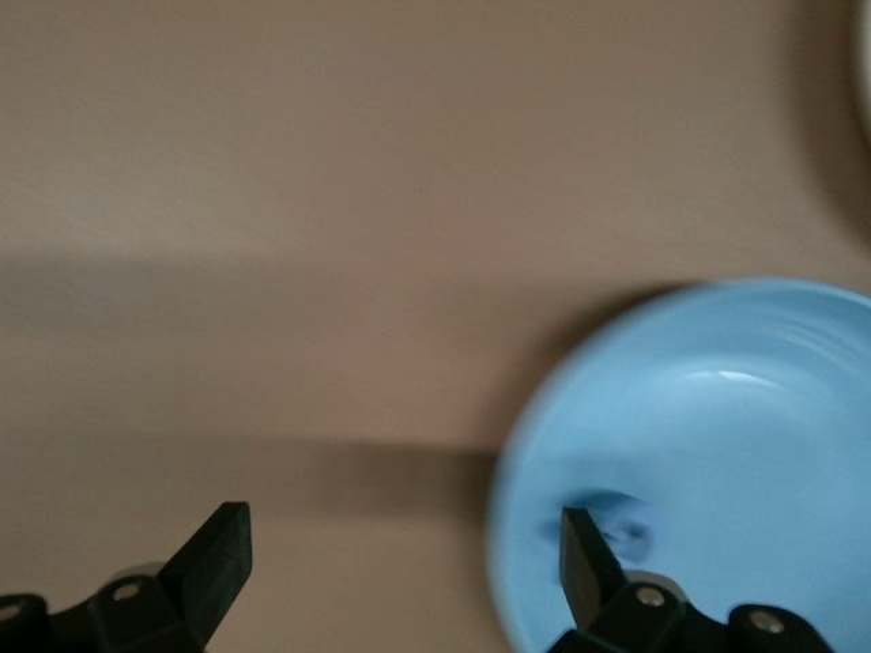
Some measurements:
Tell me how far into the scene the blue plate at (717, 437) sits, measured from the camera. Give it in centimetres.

Roughly 22.2 cm.

